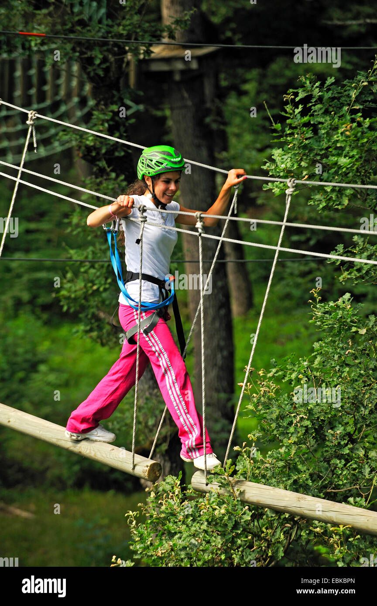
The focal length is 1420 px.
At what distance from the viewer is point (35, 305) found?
2411cm

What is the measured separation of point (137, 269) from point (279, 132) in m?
1.65

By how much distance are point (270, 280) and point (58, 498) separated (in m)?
13.0

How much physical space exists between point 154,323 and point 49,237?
62.1 ft

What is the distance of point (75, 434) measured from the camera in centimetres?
650

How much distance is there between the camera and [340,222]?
17172 millimetres

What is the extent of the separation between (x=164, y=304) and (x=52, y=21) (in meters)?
4.71

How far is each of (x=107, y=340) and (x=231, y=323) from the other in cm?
312

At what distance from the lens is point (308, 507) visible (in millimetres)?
5738

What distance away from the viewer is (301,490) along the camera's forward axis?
22.6ft

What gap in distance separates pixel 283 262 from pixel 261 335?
1.20 meters

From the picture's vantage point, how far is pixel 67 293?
1069 centimetres

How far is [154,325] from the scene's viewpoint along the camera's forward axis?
6137 millimetres

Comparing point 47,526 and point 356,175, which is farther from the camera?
point 47,526

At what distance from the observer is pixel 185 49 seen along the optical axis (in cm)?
1242

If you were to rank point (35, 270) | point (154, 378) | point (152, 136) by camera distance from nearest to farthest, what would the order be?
point (154, 378) < point (152, 136) < point (35, 270)

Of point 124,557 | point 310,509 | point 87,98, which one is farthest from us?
point 124,557

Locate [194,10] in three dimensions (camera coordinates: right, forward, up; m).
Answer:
(0.04, 10.73, 2.21)

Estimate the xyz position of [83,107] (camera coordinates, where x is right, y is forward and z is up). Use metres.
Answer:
(-1.09, 14.79, 2.03)

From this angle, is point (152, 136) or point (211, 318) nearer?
point (211, 318)

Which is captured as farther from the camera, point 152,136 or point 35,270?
point 35,270

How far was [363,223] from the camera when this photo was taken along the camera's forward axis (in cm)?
843
